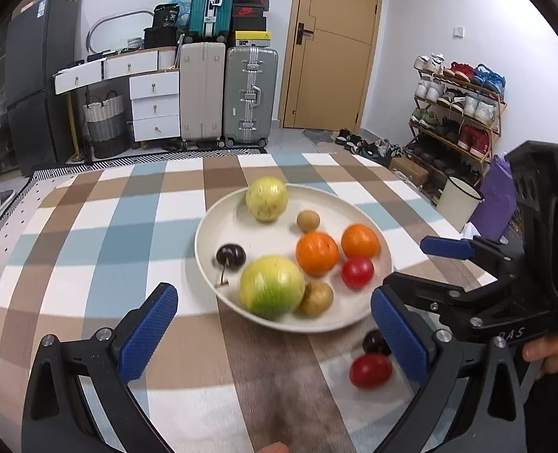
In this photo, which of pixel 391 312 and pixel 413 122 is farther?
pixel 413 122

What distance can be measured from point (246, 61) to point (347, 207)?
149.2 centimetres

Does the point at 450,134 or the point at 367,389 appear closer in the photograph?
the point at 367,389

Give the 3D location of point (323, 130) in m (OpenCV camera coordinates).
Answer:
(0.504, -1.086, 2.437)

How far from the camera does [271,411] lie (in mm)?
145

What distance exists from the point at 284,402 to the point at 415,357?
14.1cm

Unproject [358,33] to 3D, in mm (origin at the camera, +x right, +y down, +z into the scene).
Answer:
(863, -2033, 1723)

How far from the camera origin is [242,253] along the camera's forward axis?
0.246 metres

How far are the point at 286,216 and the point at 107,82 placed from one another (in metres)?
2.075

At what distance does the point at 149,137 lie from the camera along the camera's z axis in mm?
1546

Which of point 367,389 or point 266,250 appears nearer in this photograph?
point 367,389

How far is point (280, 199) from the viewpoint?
29.6cm

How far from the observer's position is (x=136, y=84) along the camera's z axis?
123.9 centimetres

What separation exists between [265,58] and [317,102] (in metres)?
1.061

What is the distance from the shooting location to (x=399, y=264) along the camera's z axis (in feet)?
0.953

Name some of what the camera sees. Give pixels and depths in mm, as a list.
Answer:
- door (333, 56): 1876 mm
- shoe rack (454, 109): 1142 mm
- dark cherry (373, 342): 178 mm
- checked cloth (110, 245): 249 mm
- cream plate (220, 222): 293 mm
- red tomato (357, 271): 235 mm

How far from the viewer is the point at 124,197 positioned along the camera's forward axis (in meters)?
0.326

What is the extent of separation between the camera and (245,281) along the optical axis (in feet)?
0.621
